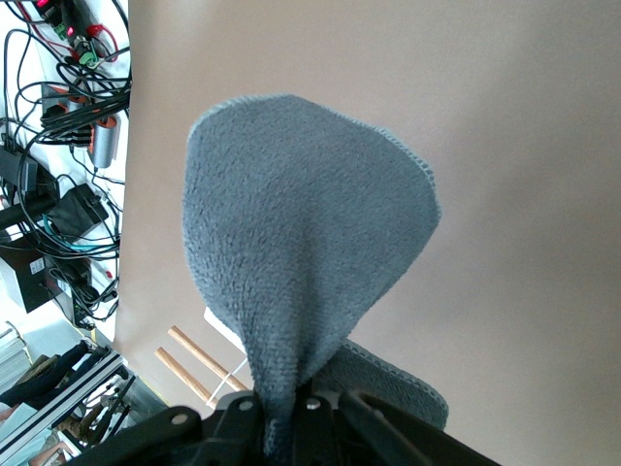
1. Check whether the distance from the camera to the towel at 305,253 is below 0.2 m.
yes
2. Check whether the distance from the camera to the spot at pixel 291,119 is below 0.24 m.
yes
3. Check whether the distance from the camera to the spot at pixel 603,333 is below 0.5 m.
yes
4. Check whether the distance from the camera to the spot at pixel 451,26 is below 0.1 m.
no
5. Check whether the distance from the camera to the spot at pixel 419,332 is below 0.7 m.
yes
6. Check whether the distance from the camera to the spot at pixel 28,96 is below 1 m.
yes
